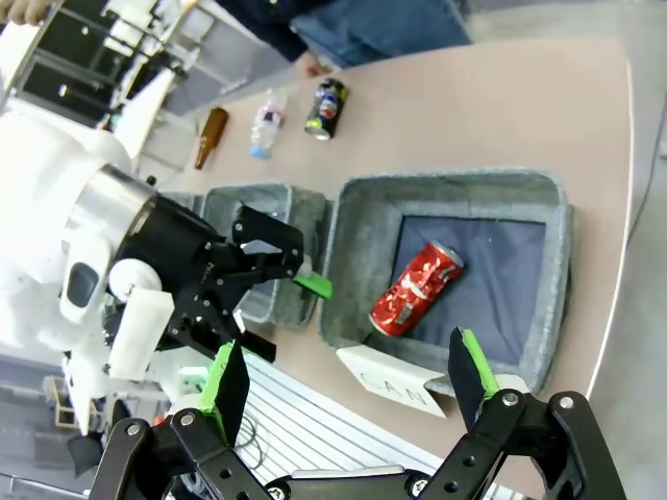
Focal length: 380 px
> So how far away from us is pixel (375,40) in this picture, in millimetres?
Around 754 millimetres
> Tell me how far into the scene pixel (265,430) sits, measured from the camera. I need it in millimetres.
Around 828 millimetres
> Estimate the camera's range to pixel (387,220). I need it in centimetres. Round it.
Around 53 centimetres
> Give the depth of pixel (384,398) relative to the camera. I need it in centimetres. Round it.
Around 49 centimetres
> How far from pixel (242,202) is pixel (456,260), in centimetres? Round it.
Around 51 centimetres
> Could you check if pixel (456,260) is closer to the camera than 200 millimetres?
No
